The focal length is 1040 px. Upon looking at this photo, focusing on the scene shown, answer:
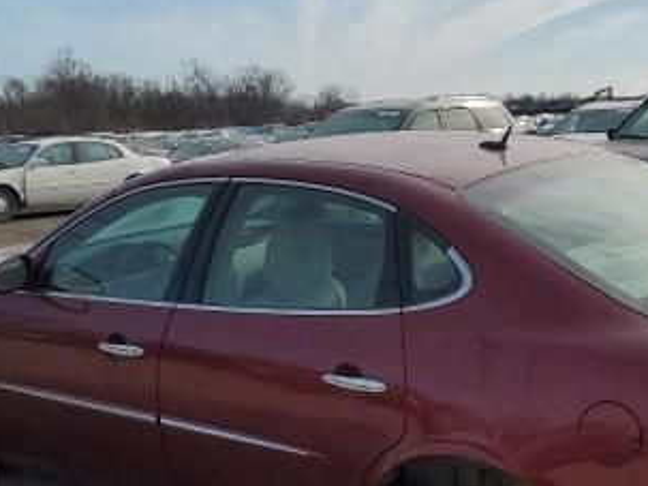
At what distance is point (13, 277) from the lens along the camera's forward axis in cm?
436

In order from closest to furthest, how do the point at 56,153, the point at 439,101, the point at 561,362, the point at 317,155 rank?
1. the point at 561,362
2. the point at 317,155
3. the point at 439,101
4. the point at 56,153

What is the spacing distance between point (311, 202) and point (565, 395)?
1236 millimetres

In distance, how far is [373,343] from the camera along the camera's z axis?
317 centimetres

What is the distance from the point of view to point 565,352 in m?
2.78

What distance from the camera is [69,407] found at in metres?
4.14

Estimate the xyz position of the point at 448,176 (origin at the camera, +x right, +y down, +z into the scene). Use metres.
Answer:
(0.42, -0.22, 3.46)

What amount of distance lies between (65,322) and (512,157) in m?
1.85

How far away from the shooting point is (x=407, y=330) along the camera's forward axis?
3111mm

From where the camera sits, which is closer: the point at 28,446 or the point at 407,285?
the point at 407,285

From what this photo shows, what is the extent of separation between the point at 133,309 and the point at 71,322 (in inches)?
13.3

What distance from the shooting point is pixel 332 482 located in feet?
10.8

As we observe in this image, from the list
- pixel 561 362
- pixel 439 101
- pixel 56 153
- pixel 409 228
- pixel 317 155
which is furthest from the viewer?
pixel 56 153

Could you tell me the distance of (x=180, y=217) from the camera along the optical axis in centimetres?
401

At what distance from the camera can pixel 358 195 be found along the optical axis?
11.4 ft

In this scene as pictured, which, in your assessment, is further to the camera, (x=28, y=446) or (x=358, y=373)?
(x=28, y=446)

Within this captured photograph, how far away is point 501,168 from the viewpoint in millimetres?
3613

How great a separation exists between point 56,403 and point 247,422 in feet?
3.52

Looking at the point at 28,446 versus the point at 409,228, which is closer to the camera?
the point at 409,228

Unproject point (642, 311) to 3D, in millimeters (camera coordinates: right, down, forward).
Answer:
(889, 191, 2842)

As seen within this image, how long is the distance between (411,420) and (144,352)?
1187 mm

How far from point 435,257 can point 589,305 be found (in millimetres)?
528

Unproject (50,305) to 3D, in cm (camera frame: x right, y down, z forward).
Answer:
(-109, 25, 425)
